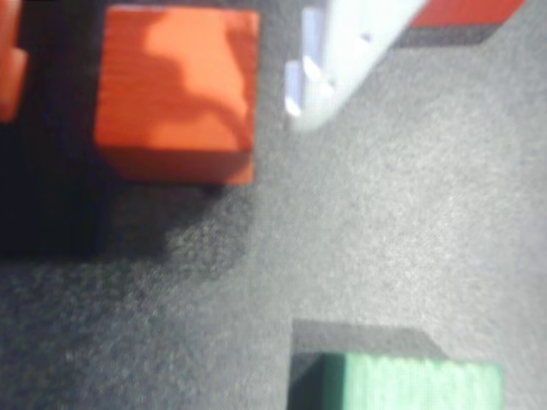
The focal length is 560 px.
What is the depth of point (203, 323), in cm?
13.3
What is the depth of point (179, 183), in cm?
14.0
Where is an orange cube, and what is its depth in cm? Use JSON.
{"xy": [175, 104], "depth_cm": 11.1}
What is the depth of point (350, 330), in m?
0.14
